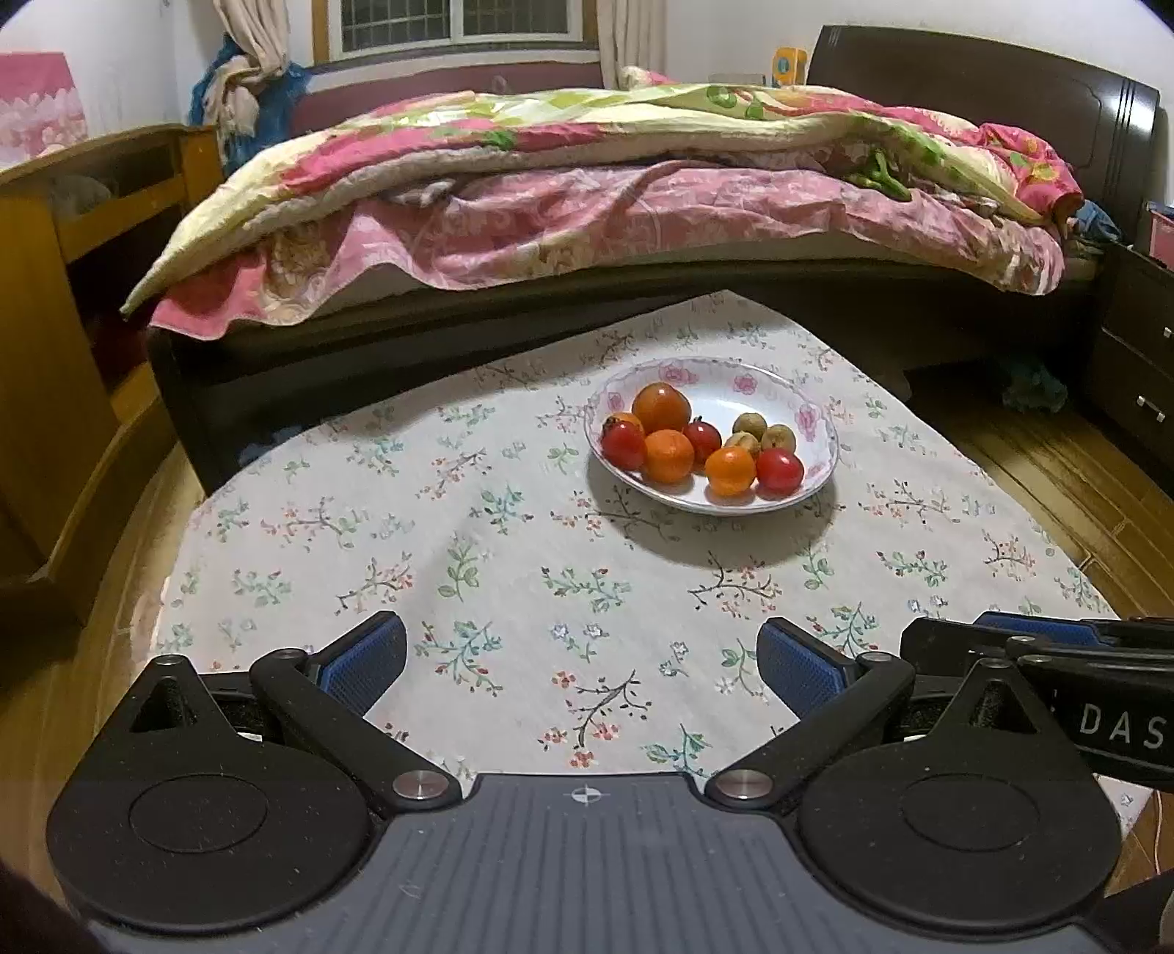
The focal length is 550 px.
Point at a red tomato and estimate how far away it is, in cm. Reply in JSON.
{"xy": [780, 472], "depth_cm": 34.5}
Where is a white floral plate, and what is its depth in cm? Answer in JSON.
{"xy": [723, 389], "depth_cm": 44.3}
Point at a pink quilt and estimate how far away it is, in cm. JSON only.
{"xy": [515, 227], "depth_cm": 44.2}
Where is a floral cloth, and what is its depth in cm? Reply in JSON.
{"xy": [585, 624], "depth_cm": 30.0}
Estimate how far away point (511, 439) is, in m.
0.42
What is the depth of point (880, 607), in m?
0.30
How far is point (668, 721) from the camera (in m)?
0.26
